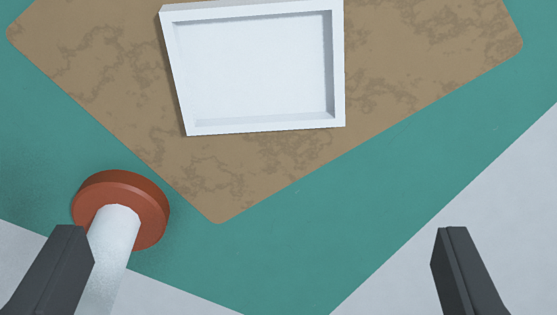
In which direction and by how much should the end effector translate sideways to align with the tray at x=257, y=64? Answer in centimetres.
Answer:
Roughly 1.8 centimetres to the left.
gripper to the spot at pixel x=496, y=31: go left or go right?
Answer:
Hmm, right.
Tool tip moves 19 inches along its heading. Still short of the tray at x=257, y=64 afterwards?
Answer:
No.
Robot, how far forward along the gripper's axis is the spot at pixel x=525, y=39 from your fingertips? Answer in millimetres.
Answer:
About 271 millimetres, forward only.
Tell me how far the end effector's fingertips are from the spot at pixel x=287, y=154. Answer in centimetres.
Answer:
roughly 31.4 centimetres
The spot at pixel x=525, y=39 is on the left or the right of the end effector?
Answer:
Pretty sure it's right.
